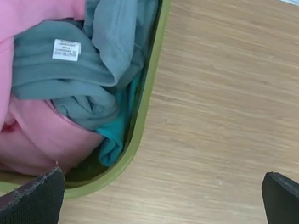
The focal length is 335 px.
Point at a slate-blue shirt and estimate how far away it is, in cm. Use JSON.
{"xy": [100, 31], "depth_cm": 31.7}
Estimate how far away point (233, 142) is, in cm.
51.3
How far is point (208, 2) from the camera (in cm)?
53.1
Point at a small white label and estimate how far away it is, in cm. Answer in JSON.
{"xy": [66, 50], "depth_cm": 32.3}
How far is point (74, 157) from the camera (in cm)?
38.3
